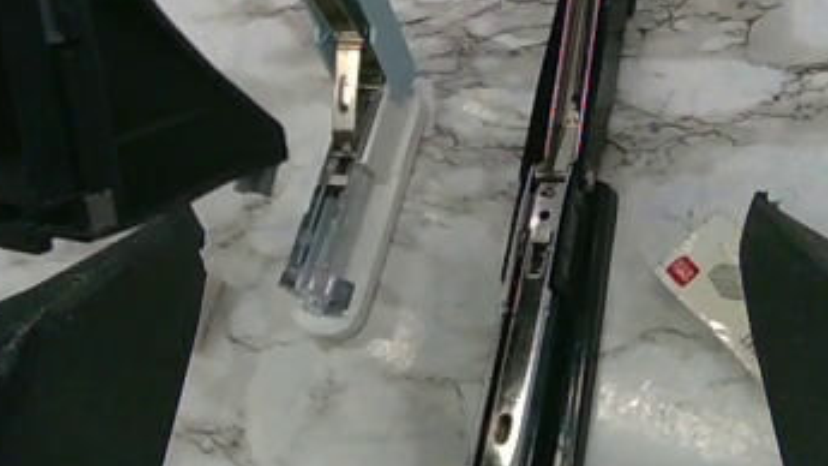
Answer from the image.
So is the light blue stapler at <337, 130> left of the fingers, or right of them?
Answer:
left
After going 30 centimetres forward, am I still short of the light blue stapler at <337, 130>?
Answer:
no
